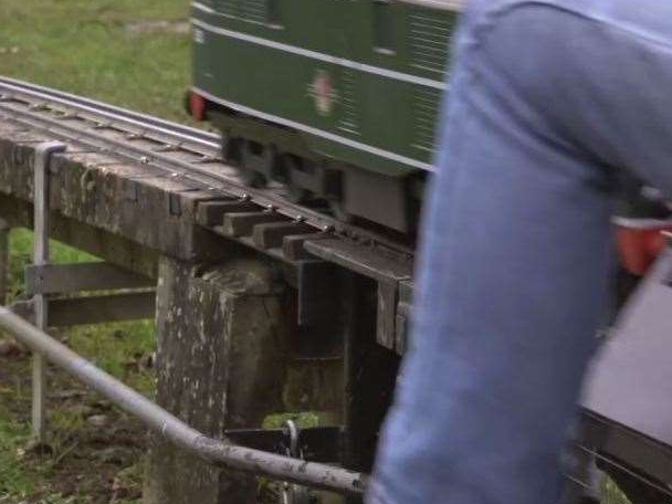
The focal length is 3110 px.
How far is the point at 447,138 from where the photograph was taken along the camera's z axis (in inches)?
127

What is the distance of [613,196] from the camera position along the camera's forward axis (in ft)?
10.5

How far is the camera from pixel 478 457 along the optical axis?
3147 mm

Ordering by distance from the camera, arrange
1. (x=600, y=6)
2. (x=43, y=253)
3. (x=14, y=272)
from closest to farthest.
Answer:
1. (x=600, y=6)
2. (x=43, y=253)
3. (x=14, y=272)

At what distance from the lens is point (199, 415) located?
8454 mm

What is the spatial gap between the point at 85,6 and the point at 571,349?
23584 millimetres

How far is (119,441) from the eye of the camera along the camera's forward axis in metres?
10.5

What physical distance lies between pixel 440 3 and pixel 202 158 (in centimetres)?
324

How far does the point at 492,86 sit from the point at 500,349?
266 mm

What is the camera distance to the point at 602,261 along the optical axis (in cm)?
320

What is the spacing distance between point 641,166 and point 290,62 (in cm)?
488

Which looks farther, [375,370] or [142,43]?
[142,43]

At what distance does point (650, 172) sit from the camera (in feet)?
10.1

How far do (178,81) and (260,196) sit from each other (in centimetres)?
1178

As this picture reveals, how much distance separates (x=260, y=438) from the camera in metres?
7.70

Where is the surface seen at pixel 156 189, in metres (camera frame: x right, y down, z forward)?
(-0.51, -0.18, 8.77)

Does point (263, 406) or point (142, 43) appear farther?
point (142, 43)

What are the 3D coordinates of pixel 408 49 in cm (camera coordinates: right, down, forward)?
(16, -46, 703)

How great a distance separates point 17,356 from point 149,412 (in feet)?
15.6

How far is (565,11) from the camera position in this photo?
306cm

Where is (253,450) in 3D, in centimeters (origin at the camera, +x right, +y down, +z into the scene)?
(-18, 44, 696)

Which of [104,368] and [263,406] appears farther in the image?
[104,368]

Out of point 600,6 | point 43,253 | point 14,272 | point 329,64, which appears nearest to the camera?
point 600,6
